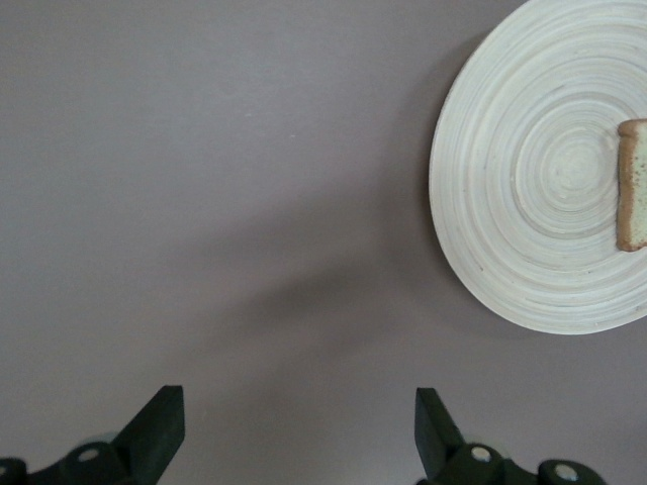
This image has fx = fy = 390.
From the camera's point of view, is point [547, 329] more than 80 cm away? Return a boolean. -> False
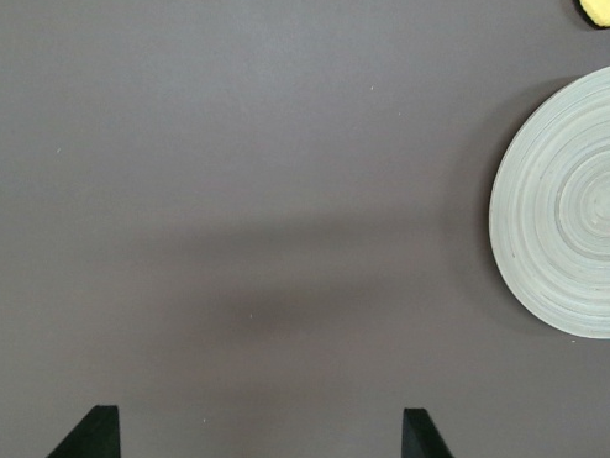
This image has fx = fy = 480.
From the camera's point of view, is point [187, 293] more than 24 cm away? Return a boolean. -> True
